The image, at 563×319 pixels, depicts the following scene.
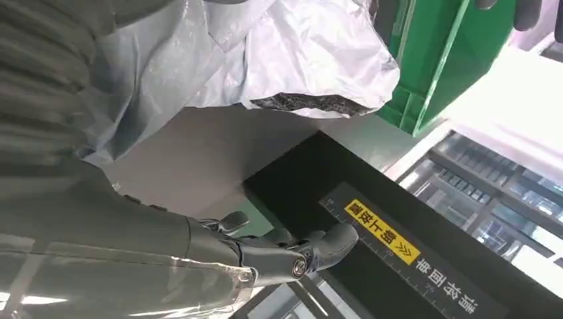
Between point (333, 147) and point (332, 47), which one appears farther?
point (333, 147)

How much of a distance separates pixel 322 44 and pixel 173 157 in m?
0.171

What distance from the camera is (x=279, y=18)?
0.190m

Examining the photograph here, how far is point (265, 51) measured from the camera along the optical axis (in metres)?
0.200

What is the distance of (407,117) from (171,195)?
37.1 centimetres

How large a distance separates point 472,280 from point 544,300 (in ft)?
0.188

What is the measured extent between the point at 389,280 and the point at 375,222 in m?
0.062

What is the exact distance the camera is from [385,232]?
0.311 m

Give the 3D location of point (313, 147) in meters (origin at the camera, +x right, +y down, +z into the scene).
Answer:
(0.044, -0.020, 0.398)

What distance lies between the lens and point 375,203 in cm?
33.3

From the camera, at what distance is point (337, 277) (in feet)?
0.941

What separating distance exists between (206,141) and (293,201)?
0.127m

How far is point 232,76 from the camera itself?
207 mm

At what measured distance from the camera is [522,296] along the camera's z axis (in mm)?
261

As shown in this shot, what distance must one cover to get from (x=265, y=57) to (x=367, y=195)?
0.212 meters

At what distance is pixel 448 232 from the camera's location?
30.4 cm

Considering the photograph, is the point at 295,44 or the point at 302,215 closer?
the point at 295,44

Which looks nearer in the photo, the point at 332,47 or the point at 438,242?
the point at 332,47

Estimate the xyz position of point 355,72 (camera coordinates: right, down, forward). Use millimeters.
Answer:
(56, -69, 220)

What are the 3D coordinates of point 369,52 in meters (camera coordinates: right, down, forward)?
(0.067, -0.084, 0.219)

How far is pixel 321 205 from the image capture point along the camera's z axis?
1.110 ft
